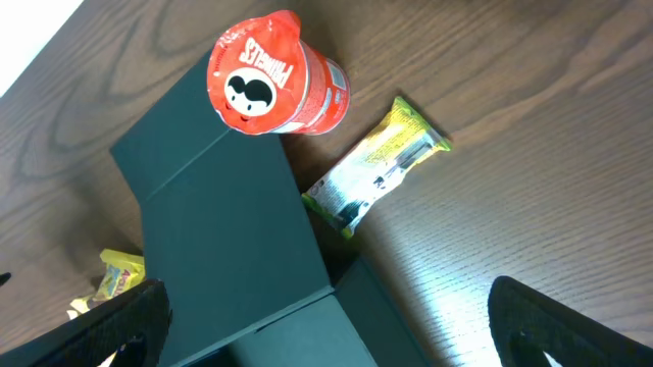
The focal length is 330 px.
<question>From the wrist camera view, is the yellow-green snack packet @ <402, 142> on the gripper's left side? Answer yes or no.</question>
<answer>No</answer>
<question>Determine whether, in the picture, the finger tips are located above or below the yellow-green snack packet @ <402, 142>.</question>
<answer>Below</answer>
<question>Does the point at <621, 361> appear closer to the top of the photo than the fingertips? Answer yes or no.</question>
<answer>No</answer>
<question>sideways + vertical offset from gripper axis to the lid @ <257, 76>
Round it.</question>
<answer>Left by 0.04 m; up by 0.05 m</answer>
